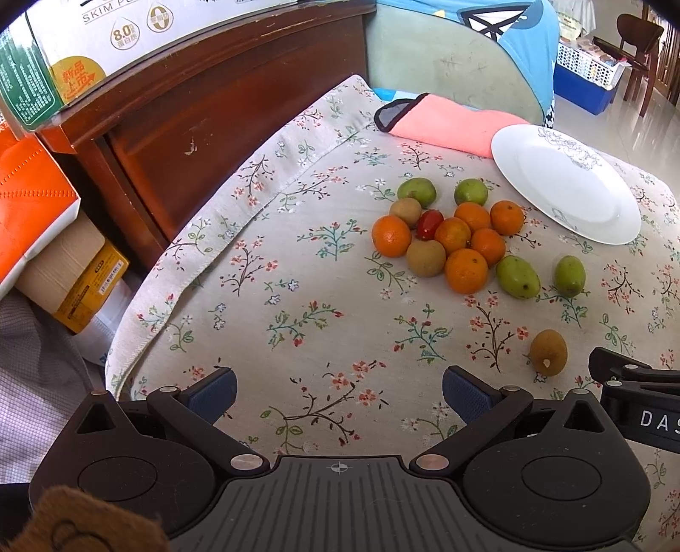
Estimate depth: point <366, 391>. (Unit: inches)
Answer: 7.7 inches.
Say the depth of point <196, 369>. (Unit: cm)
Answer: 21.3 centimetres.
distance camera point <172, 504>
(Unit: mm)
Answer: 43 millimetres.
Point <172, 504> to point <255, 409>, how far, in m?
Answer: 0.157 metres.
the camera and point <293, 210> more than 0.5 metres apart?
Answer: No.
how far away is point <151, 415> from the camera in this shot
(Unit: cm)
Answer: 7.8 centimetres.
